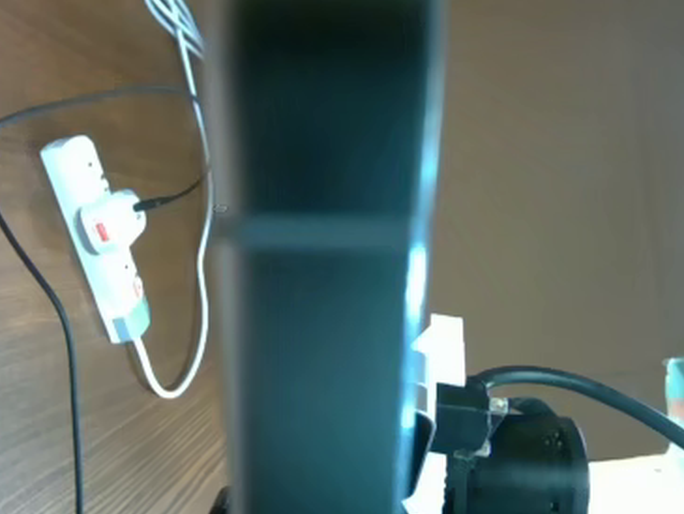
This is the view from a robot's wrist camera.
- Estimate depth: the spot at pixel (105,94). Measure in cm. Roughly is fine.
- 66 centimeters
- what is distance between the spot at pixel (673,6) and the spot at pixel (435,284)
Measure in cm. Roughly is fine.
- 52 centimeters
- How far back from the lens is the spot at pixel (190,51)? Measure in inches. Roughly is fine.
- 35 inches
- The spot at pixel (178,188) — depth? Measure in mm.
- 809 millimeters
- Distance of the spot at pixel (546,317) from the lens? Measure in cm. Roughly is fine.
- 94 centimeters
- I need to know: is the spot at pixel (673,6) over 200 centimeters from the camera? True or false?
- False
